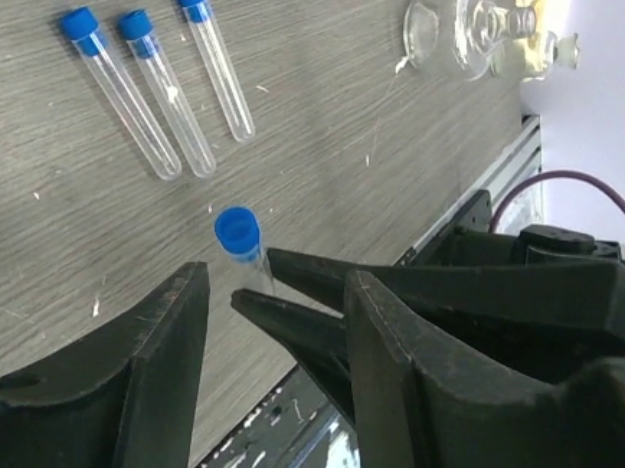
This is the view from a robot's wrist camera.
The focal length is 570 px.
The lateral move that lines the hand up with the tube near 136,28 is 0.061 m to the left.
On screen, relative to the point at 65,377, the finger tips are higher.
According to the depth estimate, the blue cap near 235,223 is 0.170 m from the camera.
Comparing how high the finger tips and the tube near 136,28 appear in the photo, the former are lower.
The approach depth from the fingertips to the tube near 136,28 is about 0.130 m.
